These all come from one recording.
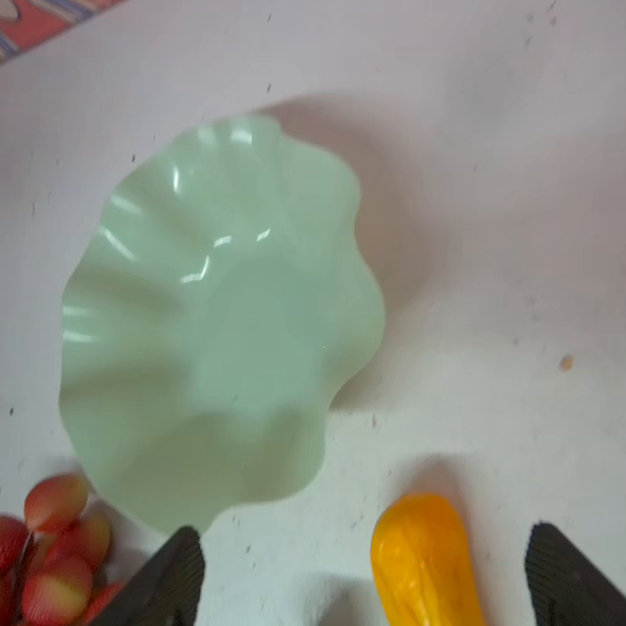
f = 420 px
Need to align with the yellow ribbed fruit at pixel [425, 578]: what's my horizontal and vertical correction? 3.0 cm to the right; 9.9 cm down.
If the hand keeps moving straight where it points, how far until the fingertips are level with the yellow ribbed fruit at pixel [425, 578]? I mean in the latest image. 5.5 cm.
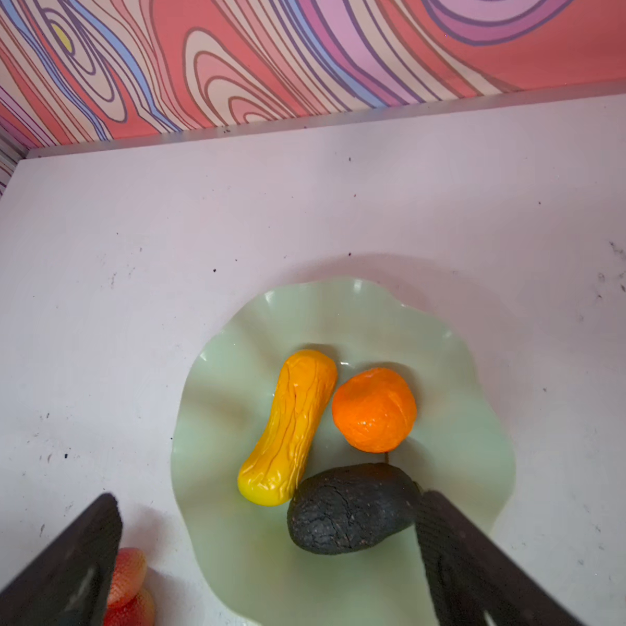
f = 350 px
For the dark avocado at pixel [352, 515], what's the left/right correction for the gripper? 6.0 cm to the right.
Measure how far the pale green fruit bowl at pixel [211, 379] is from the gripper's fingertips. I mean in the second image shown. 21.3 cm.
